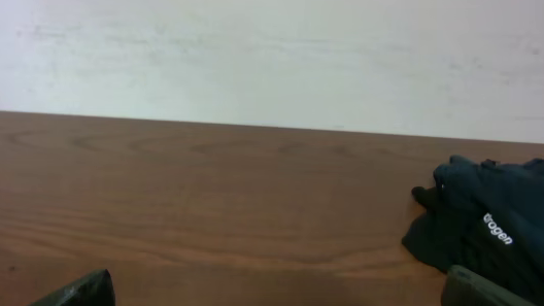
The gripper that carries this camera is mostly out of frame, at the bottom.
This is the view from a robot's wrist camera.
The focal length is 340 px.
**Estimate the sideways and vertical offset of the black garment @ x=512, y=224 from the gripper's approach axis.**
It's 22.6 centimetres right and 10.6 centimetres down in the gripper's frame.

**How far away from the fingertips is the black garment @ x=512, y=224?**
The gap is 31.9 centimetres.

